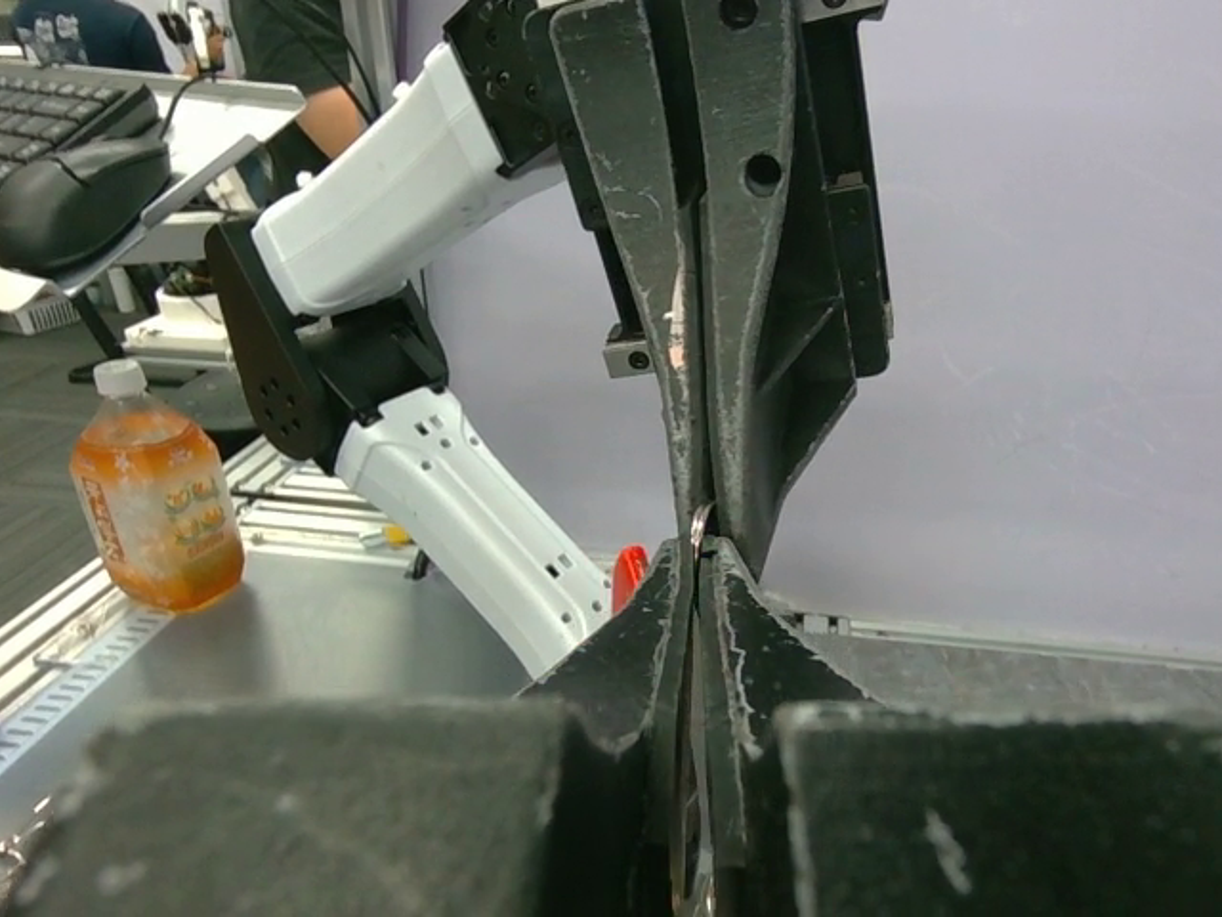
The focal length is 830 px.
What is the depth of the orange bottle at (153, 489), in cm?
64.5
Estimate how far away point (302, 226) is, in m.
0.386
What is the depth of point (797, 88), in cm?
17.3
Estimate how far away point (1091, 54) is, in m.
0.545
